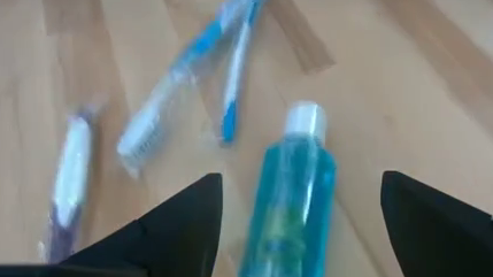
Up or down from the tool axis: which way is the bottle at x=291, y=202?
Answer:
down
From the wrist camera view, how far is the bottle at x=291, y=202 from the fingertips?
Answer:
60 millimeters
